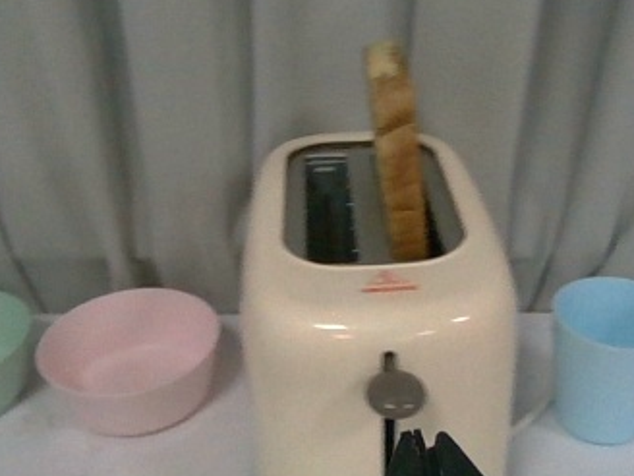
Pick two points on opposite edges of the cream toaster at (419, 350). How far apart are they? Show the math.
Actual size ≈ 12.0 cm
Opposite edges: (244, 350), (515, 350)
Size in pixels = 515 - 244 = 271 px
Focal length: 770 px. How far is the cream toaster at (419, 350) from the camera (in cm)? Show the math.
Distance from the camera = focal length · actual size / size in pixels = 770 · 12.0 / 271 = 34.1 cm
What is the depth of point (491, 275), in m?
0.346
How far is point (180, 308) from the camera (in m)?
0.552
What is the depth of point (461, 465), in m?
0.089
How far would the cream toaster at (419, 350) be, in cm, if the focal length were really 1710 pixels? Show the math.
Distance from the camera = focal length · actual size / size in pixels = 1710 · 12.0 / 271 = 75.7 cm
